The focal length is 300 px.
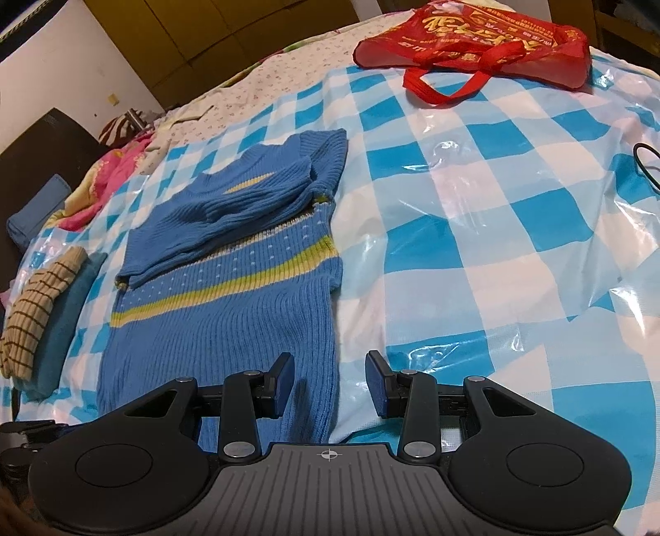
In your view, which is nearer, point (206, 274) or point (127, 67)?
point (206, 274)

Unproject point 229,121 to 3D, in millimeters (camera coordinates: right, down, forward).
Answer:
(-238, -380, 618)

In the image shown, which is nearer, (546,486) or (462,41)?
(546,486)

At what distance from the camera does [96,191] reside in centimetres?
80.2

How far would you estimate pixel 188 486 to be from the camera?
0.140 ft

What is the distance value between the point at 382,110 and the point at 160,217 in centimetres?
36.9

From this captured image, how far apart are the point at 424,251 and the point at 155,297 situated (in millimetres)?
301

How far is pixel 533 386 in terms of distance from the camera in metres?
0.10

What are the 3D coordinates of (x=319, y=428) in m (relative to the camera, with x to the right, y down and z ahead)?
(-0.005, 0.066, 0.131)

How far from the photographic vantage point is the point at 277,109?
496 mm

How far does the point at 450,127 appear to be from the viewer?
270mm

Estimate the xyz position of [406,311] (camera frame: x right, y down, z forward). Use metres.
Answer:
(0.043, 0.015, 0.172)

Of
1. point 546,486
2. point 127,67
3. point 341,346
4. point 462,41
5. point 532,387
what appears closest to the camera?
point 546,486

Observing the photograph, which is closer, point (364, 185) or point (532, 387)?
point (532, 387)

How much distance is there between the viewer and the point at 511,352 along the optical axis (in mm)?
130

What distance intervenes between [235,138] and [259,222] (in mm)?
307

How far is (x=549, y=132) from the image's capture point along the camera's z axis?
22.1 cm

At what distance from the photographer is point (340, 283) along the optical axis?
225mm

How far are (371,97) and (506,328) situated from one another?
1.170 ft

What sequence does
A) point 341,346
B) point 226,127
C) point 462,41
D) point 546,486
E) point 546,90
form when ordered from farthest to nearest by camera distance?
point 226,127, point 462,41, point 546,90, point 341,346, point 546,486

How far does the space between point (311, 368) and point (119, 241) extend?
541mm

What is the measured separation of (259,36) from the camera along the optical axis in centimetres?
157.1

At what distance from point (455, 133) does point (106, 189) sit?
3.377 feet
